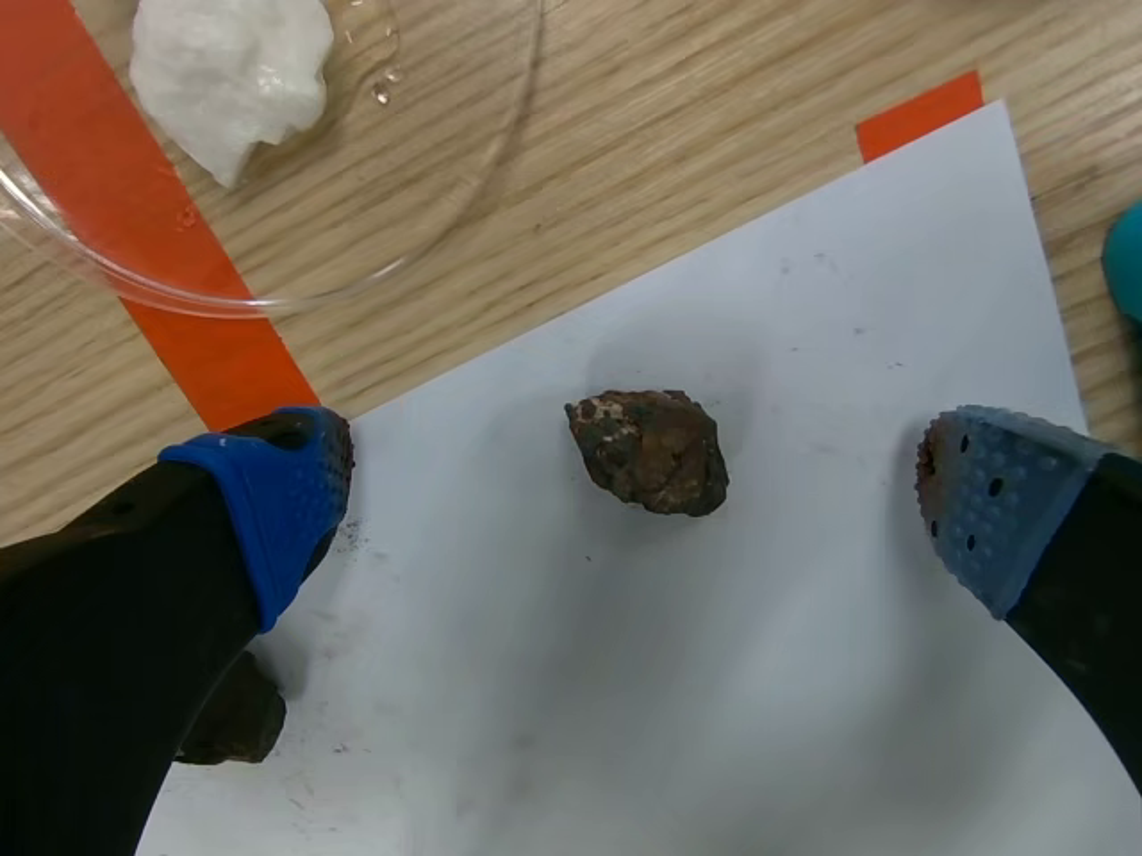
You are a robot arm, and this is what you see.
**How wide is the mineral seen at (x=646, y=452) from the gripper's point of view? Use centimetres. Leave out the unit.**
2.1

**Is the mineral seen at (x=646, y=452) nearer to the camera than the paper seen at (x=750, y=716), or the other way round?**
mineral

**Please compute the straight-line distance between the paper seen at (x=750, y=716) and the mineral seen at (x=646, y=452). Use centimetres. Leave out the unit.**
7.0

